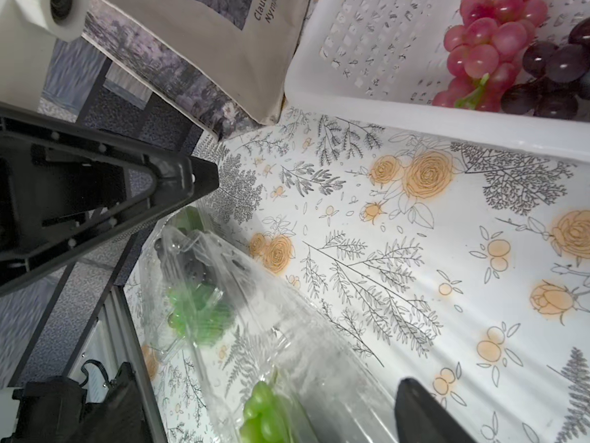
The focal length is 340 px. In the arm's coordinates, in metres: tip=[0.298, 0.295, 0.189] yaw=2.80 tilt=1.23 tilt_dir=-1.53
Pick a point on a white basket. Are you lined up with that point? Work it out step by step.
White basket: pixel (368, 71)
Spot straight below the gripper: (485, 431)
Gap right in the picture ~ 0.004 m
Gap up in the picture ~ 0.253 m
Picture right, in the arm's axes = (cos(yaw), sin(yaw)) = (cos(2.80), sin(2.80)) = (-0.942, 0.335)
Picture up, in the arm's axes = (-sin(yaw), cos(yaw)) = (-0.335, -0.942)
Move = gap right * picture right + gap up * picture up = 0.004 * (-0.942, 0.335) + 0.253 * (-0.335, -0.942) = (-0.089, -0.237) m
New position = tip + move = (0.298, 0.295) + (-0.089, -0.237) = (0.209, 0.058) m
Length of the move = sqrt((-0.089)**2 + (-0.237)**2) = 0.253 m
Lined up (within 0.02 m)? 0.253 >= 0.02, so no
